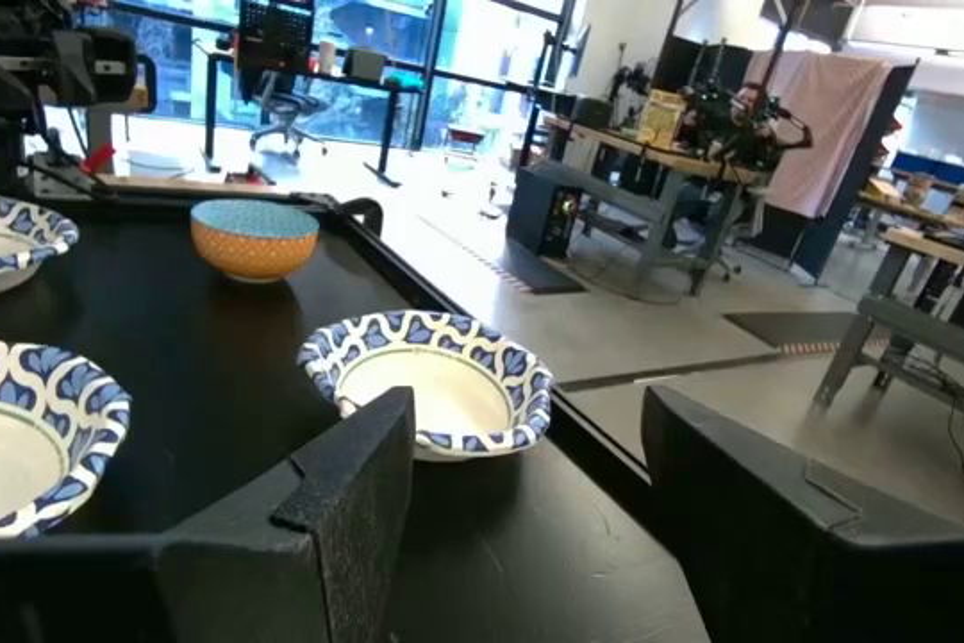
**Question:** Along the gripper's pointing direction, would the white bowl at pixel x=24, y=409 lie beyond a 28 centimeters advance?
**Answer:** No.

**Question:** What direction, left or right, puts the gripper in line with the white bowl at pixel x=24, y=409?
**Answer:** Left.

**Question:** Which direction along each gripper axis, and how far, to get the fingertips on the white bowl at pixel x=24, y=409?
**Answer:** Left 26.8 centimeters, then down 10.1 centimeters, then forward 18.2 centimeters.

